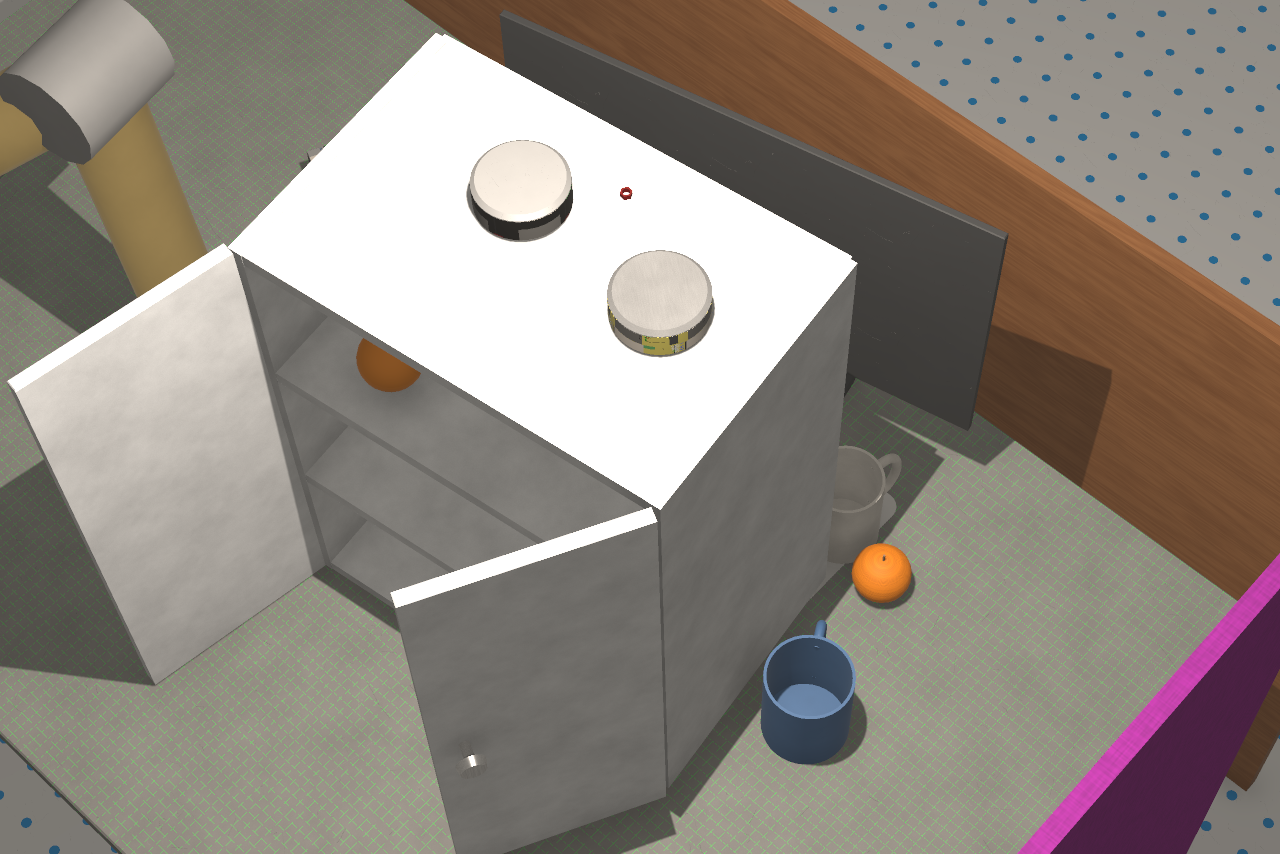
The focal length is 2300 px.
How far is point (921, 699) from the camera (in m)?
2.299
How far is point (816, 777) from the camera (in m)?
2.259
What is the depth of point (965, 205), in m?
2.537
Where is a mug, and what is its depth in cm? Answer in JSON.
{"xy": [856, 494], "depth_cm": 239.9}
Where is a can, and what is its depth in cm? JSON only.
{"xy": [659, 302], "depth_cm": 183.5}
